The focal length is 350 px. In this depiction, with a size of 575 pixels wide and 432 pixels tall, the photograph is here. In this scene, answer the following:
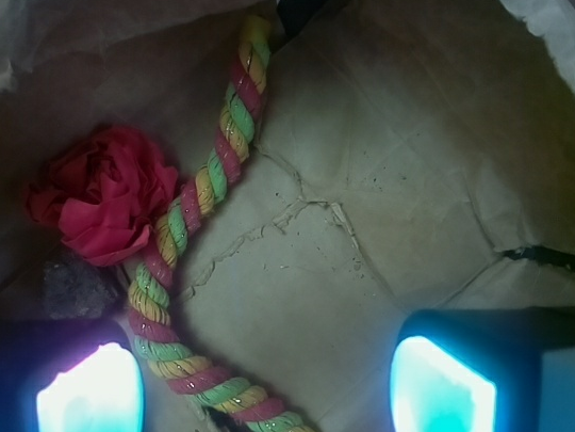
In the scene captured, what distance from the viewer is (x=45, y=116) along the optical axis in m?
0.125

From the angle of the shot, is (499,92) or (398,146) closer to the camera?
(499,92)

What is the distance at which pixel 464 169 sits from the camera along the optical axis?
17.0 cm

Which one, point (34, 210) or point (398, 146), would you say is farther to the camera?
point (398, 146)

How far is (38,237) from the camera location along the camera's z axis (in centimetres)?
15.3

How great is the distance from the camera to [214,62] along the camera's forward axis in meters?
0.163

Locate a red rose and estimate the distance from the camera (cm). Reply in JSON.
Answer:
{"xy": [100, 192], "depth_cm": 12.6}

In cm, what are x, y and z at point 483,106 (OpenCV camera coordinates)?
(7.1, -4.0, 13.0)

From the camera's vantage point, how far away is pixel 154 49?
139mm

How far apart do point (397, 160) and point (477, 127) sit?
3.8cm

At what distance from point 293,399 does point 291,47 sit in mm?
167

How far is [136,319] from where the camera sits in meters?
0.141

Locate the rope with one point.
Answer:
[208, 209]

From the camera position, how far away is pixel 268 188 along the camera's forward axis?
171 millimetres

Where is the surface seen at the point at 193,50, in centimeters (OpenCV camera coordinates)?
(-4.2, -7.4, 15.3)

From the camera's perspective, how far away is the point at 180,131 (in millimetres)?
165

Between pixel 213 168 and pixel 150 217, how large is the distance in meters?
0.034

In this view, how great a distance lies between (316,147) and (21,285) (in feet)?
0.521
